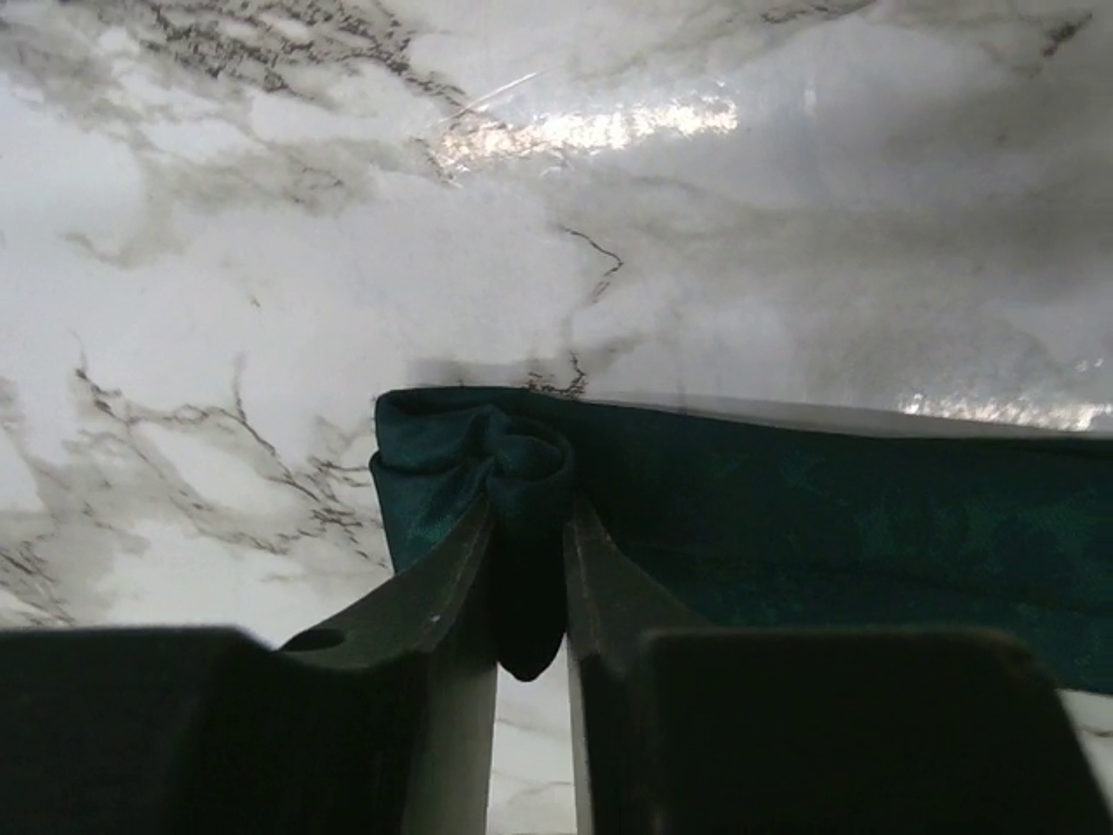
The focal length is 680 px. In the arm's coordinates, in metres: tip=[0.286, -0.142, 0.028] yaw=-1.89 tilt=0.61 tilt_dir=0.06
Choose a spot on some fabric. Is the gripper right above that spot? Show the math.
Fabric: at (767, 526)
Spot straight below the gripper: (552, 482)
Error right in the image ≈ 0.050 m
Error up in the image ≈ -0.001 m
Image right, in the arm's axes = (cos(yaw), sin(yaw)) = (cos(-1.89), sin(-1.89)) = (-0.314, -0.949)
Image up, in the arm's axes = (-sin(yaw), cos(yaw)) = (0.949, -0.314)
Move = error right × image right + error up × image up = 0.050 × (-0.314, -0.949) + (-0.001) × (0.949, -0.314) = (-0.017, -0.047) m
New position = tip + move = (0.286, -0.142) + (-0.017, -0.047) = (0.269, -0.189) m
Distance to move = √((-0.017)² + (-0.047)²) = 0.050 m
Lined up (within 0.02 m)? 0.050 ≥ 0.02, so no
